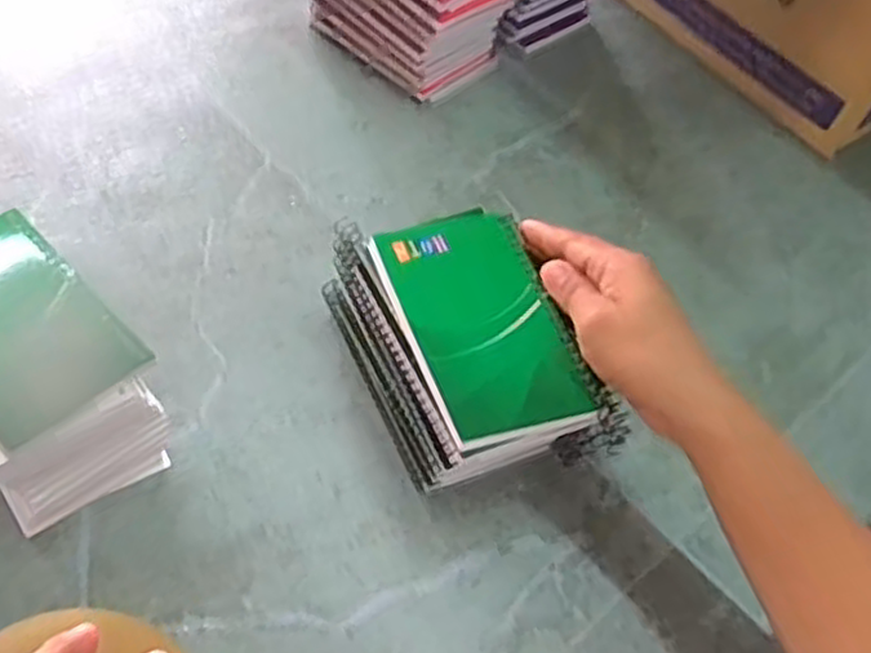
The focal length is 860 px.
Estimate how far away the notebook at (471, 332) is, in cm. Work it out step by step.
Opposite edges: (434, 220), (540, 431)
Real size ~ 12.3 cm
Size in pixels = sqrt((540 - 434)**2 + (431 - 220)**2) = 236 px
Depth = focal length * real size / size in pixels = 860 * 12.3 / 236 = 44.8 cm
